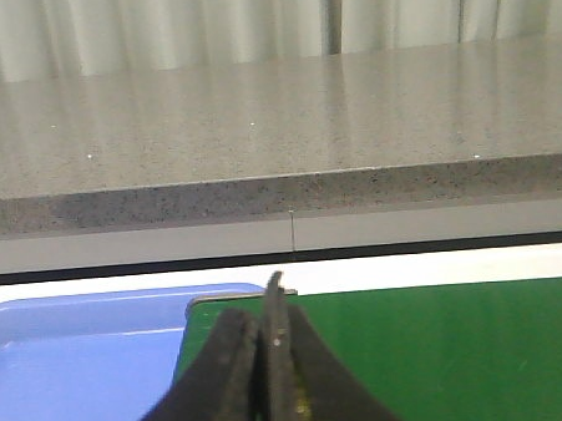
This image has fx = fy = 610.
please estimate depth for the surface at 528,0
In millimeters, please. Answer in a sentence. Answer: The depth is 1118 millimeters.
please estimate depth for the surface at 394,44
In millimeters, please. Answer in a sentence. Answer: The depth is 1144 millimeters.
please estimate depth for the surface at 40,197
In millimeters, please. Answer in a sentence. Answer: The depth is 582 millimeters.
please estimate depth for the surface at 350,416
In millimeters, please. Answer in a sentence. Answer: The depth is 76 millimeters.
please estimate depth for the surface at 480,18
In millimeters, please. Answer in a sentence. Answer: The depth is 1119 millimeters.
